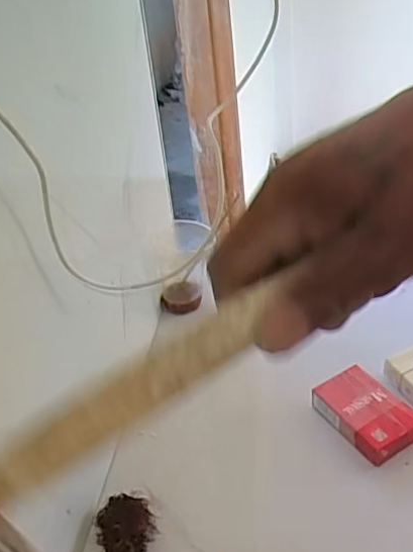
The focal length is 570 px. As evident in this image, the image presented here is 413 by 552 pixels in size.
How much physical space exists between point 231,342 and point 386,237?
0.218 feet

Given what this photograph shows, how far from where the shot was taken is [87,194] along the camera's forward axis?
2.036ft

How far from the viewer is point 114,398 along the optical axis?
192mm

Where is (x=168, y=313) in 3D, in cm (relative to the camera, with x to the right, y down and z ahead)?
(-4.4, 4.4, 68.2)

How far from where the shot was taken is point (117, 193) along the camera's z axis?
0.64 m

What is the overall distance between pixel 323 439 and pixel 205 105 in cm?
110.4

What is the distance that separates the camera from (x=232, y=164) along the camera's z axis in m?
1.53

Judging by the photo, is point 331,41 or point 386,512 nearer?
point 386,512

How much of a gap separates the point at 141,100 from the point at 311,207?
0.46 meters

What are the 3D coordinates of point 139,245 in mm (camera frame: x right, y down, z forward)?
(-74, -35, 653)

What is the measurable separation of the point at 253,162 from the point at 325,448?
1.11 metres

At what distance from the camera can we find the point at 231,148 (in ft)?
4.83

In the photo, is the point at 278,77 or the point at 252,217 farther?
the point at 278,77

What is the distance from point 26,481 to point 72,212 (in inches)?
18.38

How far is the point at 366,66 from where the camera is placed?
121.6 cm

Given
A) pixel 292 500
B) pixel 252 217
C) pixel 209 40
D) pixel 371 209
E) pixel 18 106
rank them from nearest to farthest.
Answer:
pixel 371 209 → pixel 252 217 → pixel 292 500 → pixel 18 106 → pixel 209 40

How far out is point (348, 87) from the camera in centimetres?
126.4

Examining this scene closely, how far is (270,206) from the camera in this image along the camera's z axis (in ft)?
0.71

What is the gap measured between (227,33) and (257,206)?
1196 millimetres

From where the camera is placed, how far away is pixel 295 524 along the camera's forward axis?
45.0 centimetres

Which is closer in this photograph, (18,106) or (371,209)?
(371,209)

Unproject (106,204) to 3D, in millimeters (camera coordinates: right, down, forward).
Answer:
(-108, -78, 635)

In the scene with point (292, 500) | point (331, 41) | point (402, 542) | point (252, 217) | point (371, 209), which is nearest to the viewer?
point (371, 209)
